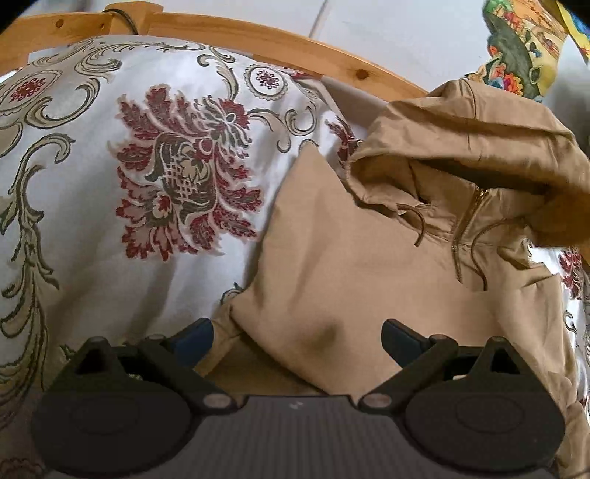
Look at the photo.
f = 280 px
The vector from the surface at [79, 248] to the surface at [114, 198] has a length of 4 centimetres.
The direct distance between the surface at [283, 191] and the surface at [137, 224] works out to 14 centimetres.
The surface at [161, 160] sits 18 centimetres from the camera.
Between the surface at [114, 198] and the surface at [283, 191], the object deeper in the scene is the surface at [283, 191].
Of the two, the surface at [79, 248] and the surface at [137, 224], the farther is the surface at [137, 224].
The surface at [205, 39] has a depth from the camera of 32 centimetres.
In this image, the depth of the surface at [142, 87] is roughly 18 centimetres.
